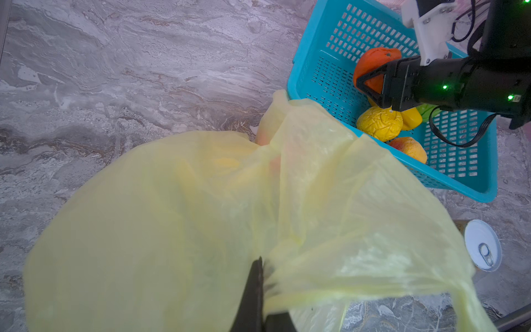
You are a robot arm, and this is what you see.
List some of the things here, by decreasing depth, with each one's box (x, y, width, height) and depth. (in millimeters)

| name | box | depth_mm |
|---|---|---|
| blue plastic basket | [288, 0, 210, 202] | 387 |
| yellow object | [389, 137, 38, 27] | 324 |

